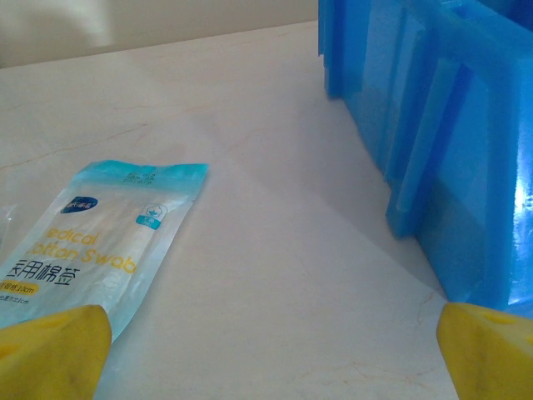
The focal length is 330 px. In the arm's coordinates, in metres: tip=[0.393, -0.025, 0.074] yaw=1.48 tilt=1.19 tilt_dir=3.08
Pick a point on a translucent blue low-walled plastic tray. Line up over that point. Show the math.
Translucent blue low-walled plastic tray: pixel (431, 75)
Spot straight below the gripper: (284, 377)
Error right in the picture ≈ 0.058 m
Error up in the picture ≈ 0.068 m
Picture right, in the arm's axes = (cos(yaw), sin(yaw)) = (cos(1.48), sin(1.48)) = (0.091, 0.996)
Picture up, in the arm's axes = (-sin(yaw), cos(yaw)) = (-0.996, 0.091)
Move = error right * picture right + error up * picture up = 0.058 * (0.091, 0.996) + 0.068 * (-0.996, 0.091) = (-0.062, 0.064) m
Target = tip + move = (0.393, -0.025) + (-0.062, 0.064) = (0.331, 0.039) m
Distance to move = sqrt((-0.062)^2 + 0.064^2) = 0.089 m
Lined up to begin with (within 0.02 m)? 0.089 >= 0.02, so no
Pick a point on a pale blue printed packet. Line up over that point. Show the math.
Pale blue printed packet: pixel (95, 249)
Spot straight below the gripper: (284, 377)
Error right in the picture ≈ -0.099 m
Error up in the picture ≈ 0.062 m
Picture right, in the arm's axes = (cos(yaw), sin(yaw)) = (cos(1.48), sin(1.48)) = (0.091, 0.996)
Picture up, in the arm's axes = (-sin(yaw), cos(yaw)) = (-0.996, 0.091)
Move = error right * picture right + error up * picture up = -0.099 * (0.091, 0.996) + 0.062 * (-0.996, 0.091) = (-0.071, -0.093) m
Target = tip + move = (0.393, -0.025) + (-0.071, -0.093) = (0.322, -0.118) m
Distance to move = sqrt((-0.071)^2 + (-0.093)^2) = 0.117 m
Lined up to begin with (within 0.02 m)? 0.117 >= 0.02, so no
